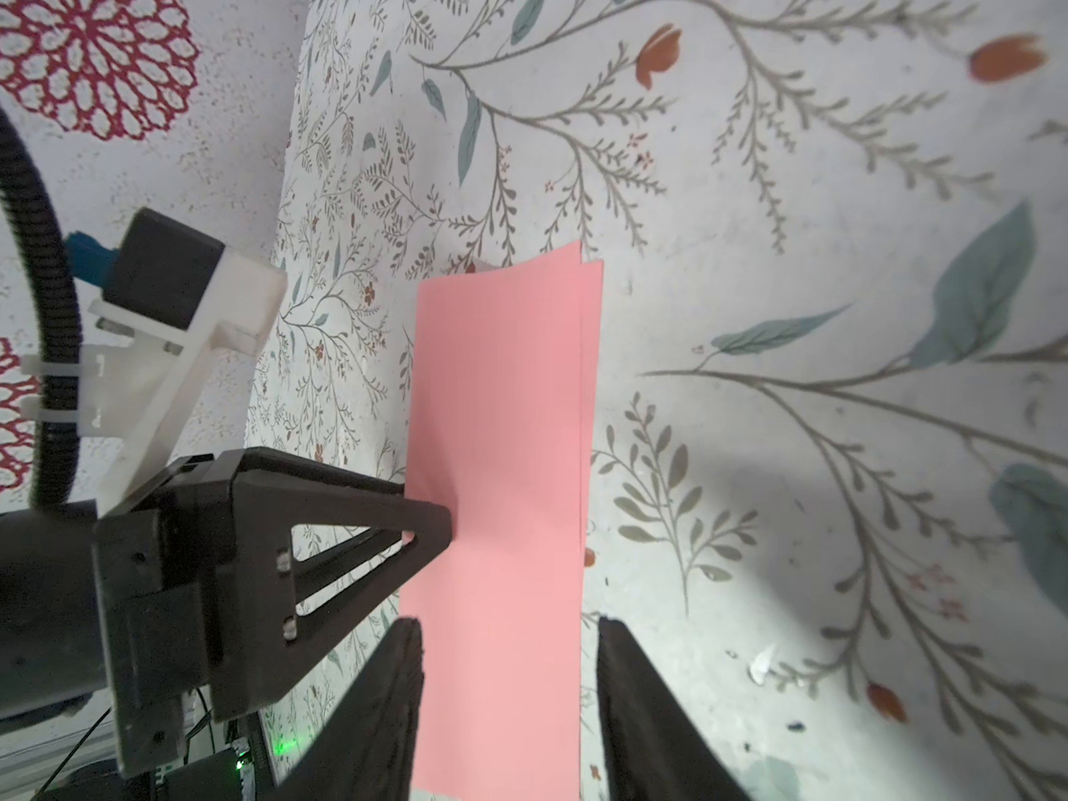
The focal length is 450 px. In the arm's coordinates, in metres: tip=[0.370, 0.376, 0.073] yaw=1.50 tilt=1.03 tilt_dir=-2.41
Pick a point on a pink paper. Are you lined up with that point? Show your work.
Pink paper: at (506, 329)
Where the gripper would land if lowered straight down: (645, 599)
Error right in the image ≈ -0.053 m
Error up in the image ≈ 0.086 m
Image right, in the arm's axes = (cos(yaw), sin(yaw)) = (cos(1.50), sin(1.50)) = (0.071, 0.997)
Image up, in the arm's axes = (-sin(yaw), cos(yaw)) = (-0.997, 0.071)
Move = error right · image right + error up · image up = -0.053 · (0.071, 0.997) + 0.086 · (-0.997, 0.071) = (-0.090, -0.047) m
Goal = tip + move = (0.370, 0.376) + (-0.090, -0.047) = (0.280, 0.329) m
Length of the move = √((-0.090)² + (-0.047)²) = 0.102 m
Lined up (within 0.02 m)? 0.102 ≥ 0.02, so no
